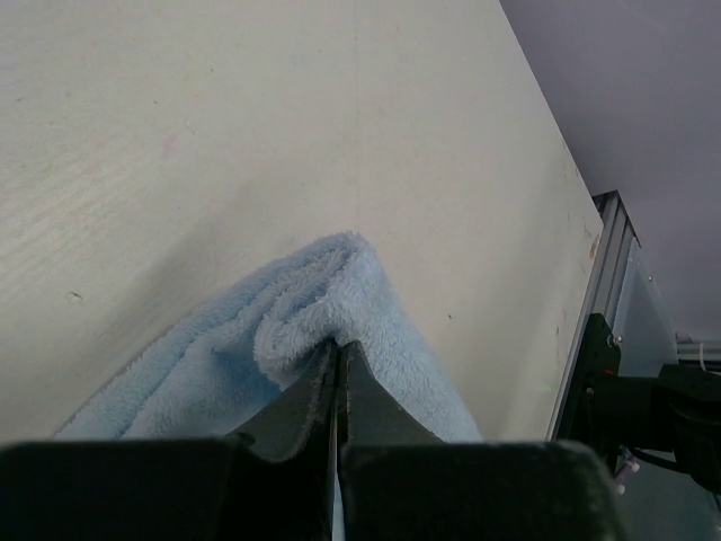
Question: Could you estimate how far the spot at (130, 278) is from the camera, in m?
Answer: About 0.174 metres from the camera.

Question: Which is further off, the spot at (181, 58) or the spot at (293, 180)?
Answer: the spot at (293, 180)

Question: Looking at this photo, is the spot at (52, 238) or the spot at (441, 42) farther from where the picture was taken?
Answer: I think the spot at (441, 42).

Question: Could you estimate how far the spot at (314, 28) is from the camera, in m?
Answer: Looks like 0.260 metres.

Question: Less than 0.3 metres from the camera: is that where the spot at (96, 113) is? True or false?
Answer: True.

